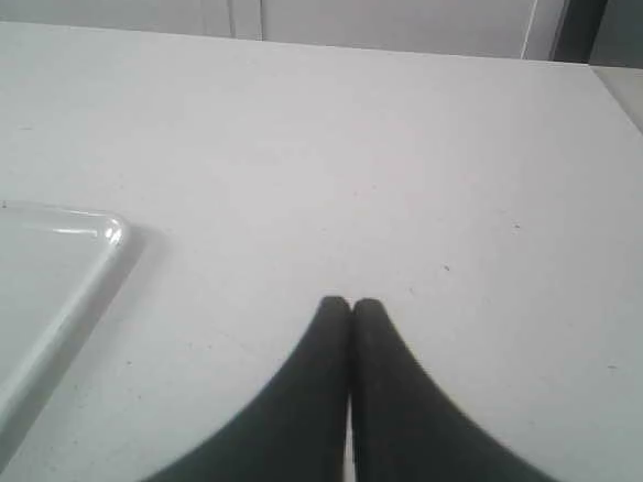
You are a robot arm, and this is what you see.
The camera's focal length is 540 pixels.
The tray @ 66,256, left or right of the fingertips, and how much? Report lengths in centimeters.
Compared with the fingertips, the tray @ 66,256 sits off to the side by 18.7 centimeters left.
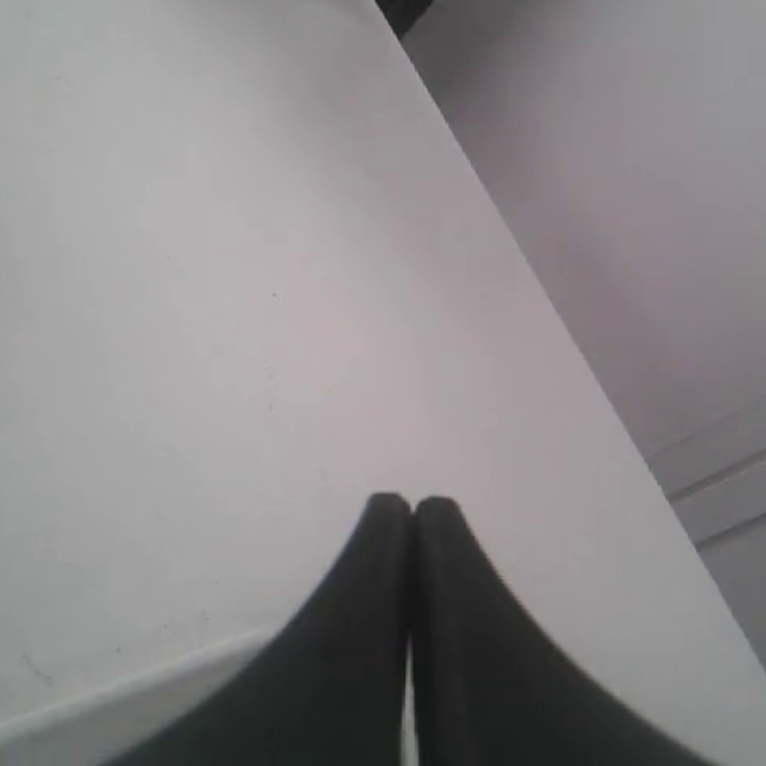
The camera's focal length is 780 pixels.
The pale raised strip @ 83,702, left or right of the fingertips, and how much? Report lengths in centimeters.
Compared with the fingertips, the pale raised strip @ 83,702 sits off to the side by 10.5 centimeters left.
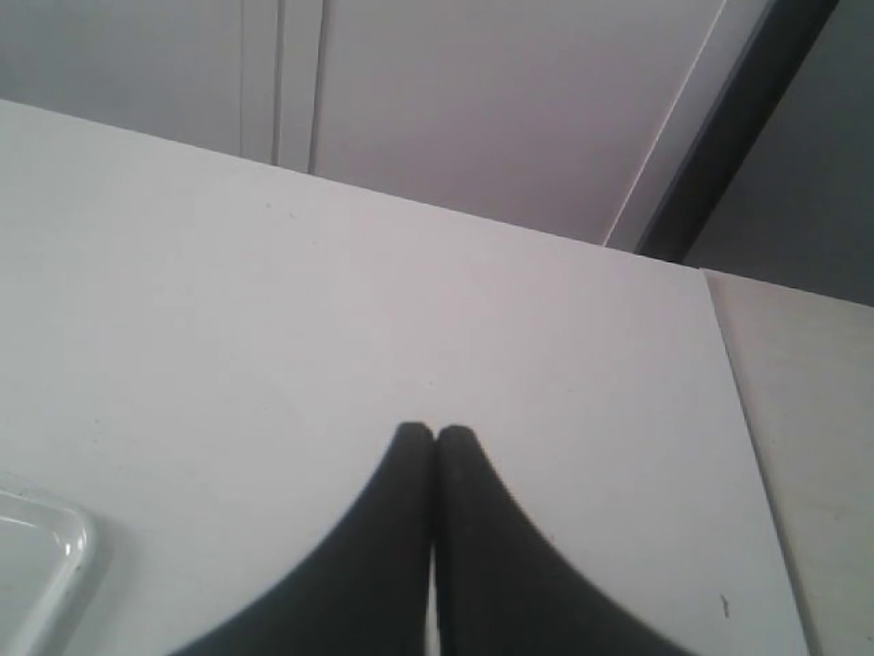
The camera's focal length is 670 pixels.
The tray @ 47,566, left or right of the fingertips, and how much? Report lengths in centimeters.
Compared with the fingertips, the tray @ 47,566 sits off to the side by 21.1 centimeters left.
